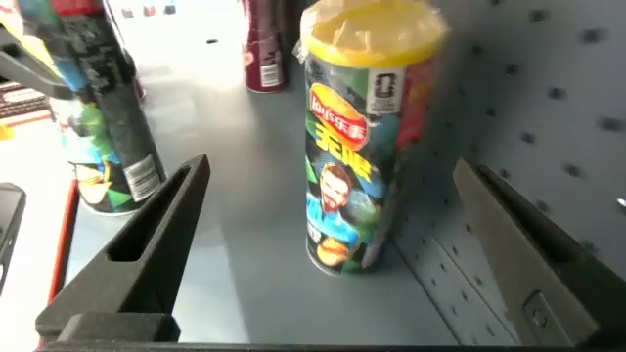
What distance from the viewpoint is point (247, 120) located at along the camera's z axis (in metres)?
0.45

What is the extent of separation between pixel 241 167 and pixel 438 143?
242 millimetres

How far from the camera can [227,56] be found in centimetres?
59.9

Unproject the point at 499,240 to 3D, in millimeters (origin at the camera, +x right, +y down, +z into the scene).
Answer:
(55, 19, 93)

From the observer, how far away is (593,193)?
0.466 ft

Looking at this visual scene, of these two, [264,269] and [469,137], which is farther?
[264,269]

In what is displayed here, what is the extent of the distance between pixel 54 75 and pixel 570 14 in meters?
0.26

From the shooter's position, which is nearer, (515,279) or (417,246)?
(515,279)

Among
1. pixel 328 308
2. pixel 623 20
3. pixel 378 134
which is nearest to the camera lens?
pixel 623 20

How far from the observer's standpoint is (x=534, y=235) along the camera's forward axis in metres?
0.09

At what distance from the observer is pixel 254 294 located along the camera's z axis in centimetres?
28.2

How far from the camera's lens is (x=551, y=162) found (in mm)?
155

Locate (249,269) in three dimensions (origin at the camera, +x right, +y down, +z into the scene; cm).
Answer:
(-5.8, 8.9, 29.9)

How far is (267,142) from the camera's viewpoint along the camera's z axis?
0.42 metres

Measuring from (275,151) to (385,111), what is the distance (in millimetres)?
261

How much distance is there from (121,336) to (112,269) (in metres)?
0.02

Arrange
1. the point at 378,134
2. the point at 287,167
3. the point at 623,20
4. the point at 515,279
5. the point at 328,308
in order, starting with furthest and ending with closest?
the point at 287,167, the point at 328,308, the point at 378,134, the point at 623,20, the point at 515,279

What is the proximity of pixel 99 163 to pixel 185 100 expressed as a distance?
293mm

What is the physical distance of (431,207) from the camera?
24.9cm

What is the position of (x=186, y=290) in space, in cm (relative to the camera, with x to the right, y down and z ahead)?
(-11.2, 10.3, 28.1)

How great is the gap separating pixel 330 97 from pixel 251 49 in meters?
0.31

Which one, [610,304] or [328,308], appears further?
[328,308]

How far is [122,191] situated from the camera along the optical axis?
9.35 inches
